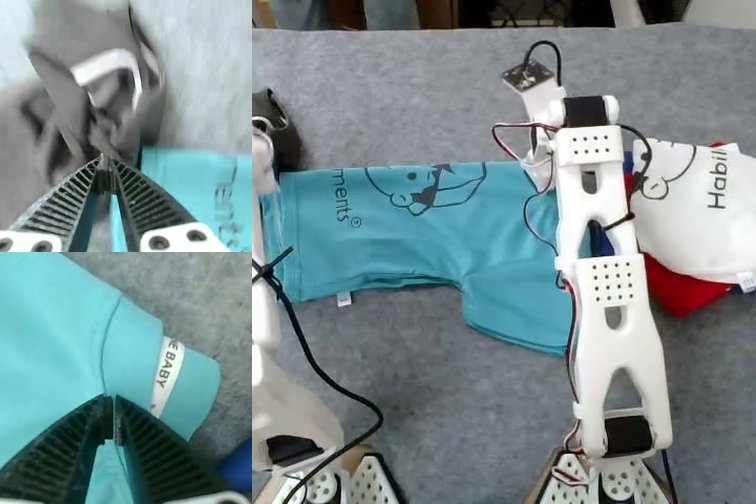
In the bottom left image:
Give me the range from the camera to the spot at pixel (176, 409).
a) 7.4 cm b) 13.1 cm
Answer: b
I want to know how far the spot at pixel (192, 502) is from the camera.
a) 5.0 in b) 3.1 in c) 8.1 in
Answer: b
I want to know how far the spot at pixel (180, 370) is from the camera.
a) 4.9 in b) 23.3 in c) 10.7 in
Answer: a
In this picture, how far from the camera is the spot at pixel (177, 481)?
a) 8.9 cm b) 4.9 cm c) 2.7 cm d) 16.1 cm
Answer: a
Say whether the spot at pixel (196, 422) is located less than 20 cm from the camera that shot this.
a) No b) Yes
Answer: b
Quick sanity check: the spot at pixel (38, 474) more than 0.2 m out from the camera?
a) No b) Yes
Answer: a
